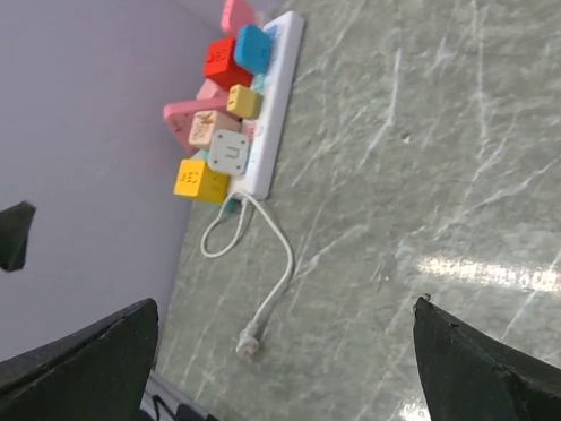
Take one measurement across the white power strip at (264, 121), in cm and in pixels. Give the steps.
Physical span: about 29.5 cm
Opposite edges: (249, 193), (287, 12)
Apparent span = sqrt((287 - 249)^2 + (193 - 12)^2) = 185 px
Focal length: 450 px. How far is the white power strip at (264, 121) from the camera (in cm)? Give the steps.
Distance from the camera = focal length * physical span / apparent span = 450 * 29.5 / 185 = 71.8 cm
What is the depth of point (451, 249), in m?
0.434
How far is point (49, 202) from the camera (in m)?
0.771
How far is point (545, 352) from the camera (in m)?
0.353
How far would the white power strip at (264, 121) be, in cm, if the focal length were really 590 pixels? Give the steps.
Distance from the camera = focal length * physical span / apparent span = 590 * 29.5 / 185 = 94.1 cm
